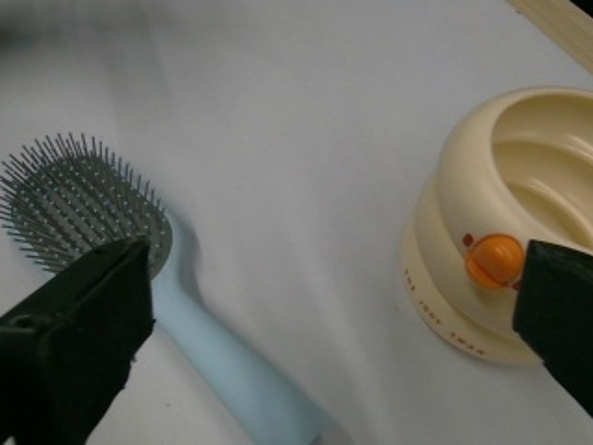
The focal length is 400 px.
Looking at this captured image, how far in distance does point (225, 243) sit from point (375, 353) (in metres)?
0.103

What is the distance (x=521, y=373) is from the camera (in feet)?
0.671

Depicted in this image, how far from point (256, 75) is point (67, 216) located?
0.567 ft

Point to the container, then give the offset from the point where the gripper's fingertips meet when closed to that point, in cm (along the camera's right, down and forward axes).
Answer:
(547, 203), offset (11.4, -1.8, 8.4)

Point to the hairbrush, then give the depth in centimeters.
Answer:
[193,321], 20.3 centimeters

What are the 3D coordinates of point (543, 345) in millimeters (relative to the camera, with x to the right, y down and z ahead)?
(50, 25, 81)

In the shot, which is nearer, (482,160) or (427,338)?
(482,160)

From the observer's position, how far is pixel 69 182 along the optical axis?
0.226 metres

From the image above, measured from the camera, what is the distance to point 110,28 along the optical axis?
332 mm

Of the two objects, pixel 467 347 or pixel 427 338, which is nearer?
pixel 467 347

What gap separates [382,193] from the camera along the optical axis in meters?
0.259

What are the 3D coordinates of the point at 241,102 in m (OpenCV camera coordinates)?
(-0.040, -0.088, 0.295)

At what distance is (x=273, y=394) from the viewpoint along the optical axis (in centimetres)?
19.3

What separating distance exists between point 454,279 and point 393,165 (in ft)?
0.398

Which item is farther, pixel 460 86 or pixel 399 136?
pixel 460 86

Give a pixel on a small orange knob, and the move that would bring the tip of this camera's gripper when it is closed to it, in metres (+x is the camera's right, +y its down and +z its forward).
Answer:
[493, 258], offset (0.059, 0.004, 0.025)

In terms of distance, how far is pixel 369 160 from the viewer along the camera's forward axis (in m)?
0.272

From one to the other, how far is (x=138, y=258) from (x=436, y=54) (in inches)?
12.78

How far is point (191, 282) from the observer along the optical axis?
224mm

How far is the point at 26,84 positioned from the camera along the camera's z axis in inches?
11.71
